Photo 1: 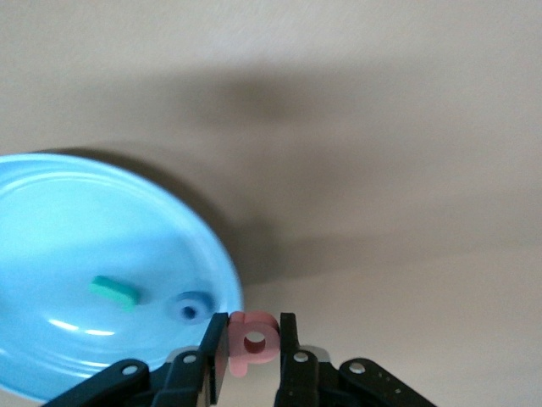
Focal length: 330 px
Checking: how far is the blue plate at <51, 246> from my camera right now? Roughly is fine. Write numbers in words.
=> Eight inches.
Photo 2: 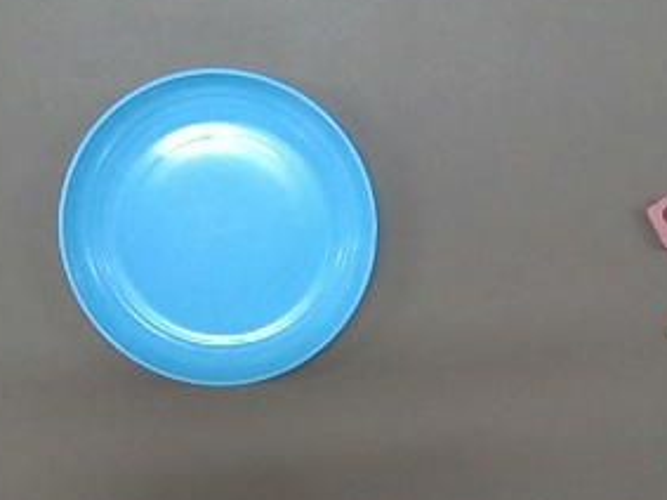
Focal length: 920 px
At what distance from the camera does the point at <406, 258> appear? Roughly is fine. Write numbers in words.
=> Twenty-four inches.
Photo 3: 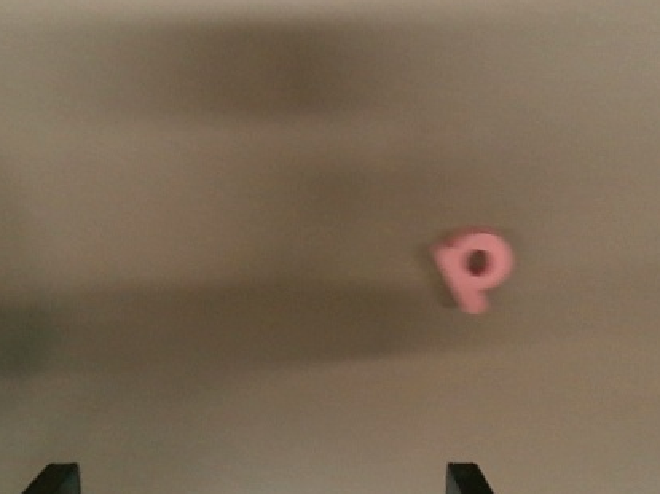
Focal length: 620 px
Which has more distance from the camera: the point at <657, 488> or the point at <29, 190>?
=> The point at <657, 488>.
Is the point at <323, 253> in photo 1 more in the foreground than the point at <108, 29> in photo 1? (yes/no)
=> No.
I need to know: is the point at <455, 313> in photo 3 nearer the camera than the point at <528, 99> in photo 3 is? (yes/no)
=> No.
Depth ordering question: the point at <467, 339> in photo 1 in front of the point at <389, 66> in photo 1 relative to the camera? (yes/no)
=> No.
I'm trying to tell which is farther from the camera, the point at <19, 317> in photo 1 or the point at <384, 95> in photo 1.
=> The point at <19, 317> in photo 1.
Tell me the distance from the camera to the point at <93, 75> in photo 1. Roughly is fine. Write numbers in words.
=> Seven inches.
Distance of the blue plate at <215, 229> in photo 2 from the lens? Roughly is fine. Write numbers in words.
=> Twenty-three inches.
